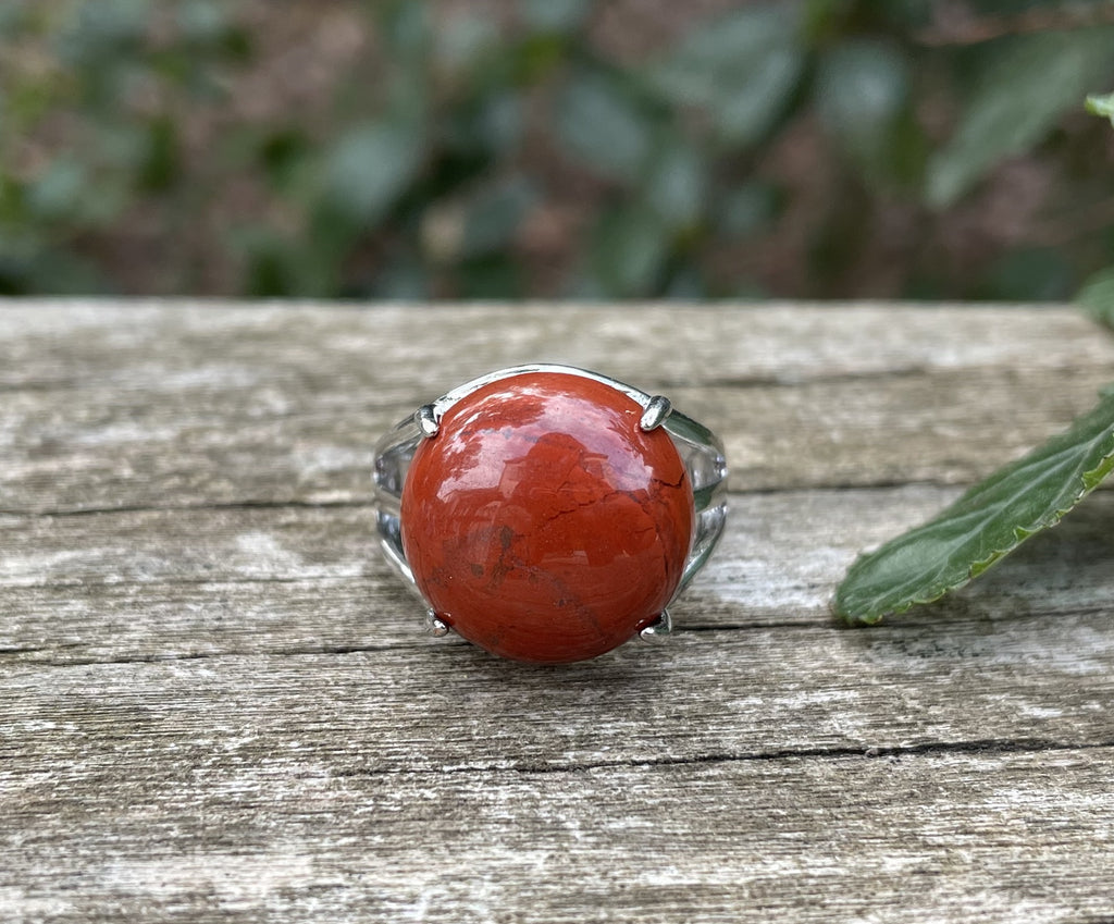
- Is the ring @ <548, 512>'s width under 10 millimetres? Reply YES or NO.
- NO
